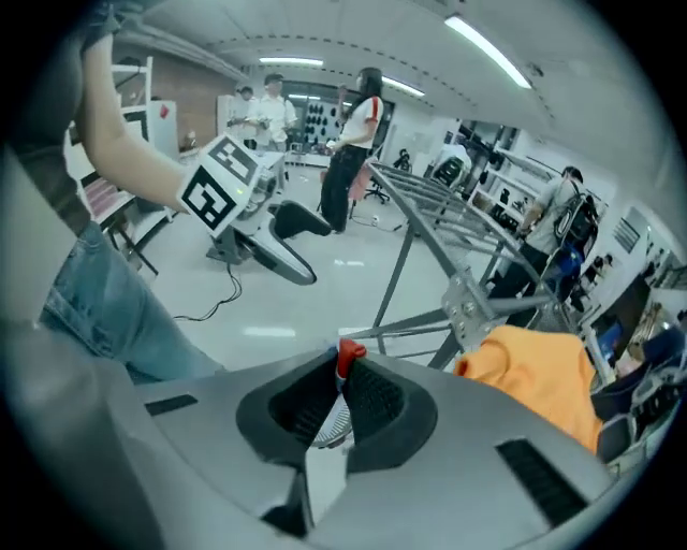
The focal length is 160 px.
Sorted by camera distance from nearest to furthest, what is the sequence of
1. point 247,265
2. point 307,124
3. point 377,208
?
point 247,265 → point 377,208 → point 307,124

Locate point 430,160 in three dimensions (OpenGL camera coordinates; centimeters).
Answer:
(282.8, 360.2, -425.8)

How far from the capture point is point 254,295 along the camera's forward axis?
1082 mm

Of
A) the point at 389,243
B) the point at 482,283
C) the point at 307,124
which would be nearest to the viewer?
the point at 482,283

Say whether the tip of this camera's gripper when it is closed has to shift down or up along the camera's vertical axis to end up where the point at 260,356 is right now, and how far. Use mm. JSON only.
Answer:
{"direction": "down", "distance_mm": 439}

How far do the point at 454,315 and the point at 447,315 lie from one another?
0.01 m

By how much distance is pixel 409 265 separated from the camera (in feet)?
5.75

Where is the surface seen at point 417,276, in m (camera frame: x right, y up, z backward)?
(0.788, -0.053, -1.649)

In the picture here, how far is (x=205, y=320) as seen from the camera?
2.821 ft

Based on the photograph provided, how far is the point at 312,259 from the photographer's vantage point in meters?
1.49

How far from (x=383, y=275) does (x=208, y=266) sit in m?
1.60

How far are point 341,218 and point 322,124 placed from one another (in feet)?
14.22

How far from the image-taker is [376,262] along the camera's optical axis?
1662 millimetres

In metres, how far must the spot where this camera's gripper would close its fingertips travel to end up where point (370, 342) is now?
1.03

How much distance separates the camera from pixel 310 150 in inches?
169.61

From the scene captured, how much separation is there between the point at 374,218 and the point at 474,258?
148.6cm

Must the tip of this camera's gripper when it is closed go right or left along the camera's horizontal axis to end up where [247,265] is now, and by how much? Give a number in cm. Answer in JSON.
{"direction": "left", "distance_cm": 81.4}

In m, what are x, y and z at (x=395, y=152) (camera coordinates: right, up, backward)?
(1.552, 3.587, -4.073)

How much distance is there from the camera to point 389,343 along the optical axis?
1.05 metres

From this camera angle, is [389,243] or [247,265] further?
[389,243]

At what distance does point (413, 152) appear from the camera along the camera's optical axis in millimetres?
4031

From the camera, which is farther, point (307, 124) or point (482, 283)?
point (307, 124)

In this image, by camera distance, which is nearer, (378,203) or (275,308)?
(275,308)

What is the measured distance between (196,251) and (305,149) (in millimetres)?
4715

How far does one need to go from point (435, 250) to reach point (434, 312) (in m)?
0.10

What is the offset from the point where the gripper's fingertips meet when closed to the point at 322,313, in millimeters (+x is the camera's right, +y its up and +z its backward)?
(-143, -241, -1011)

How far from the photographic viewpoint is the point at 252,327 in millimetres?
924
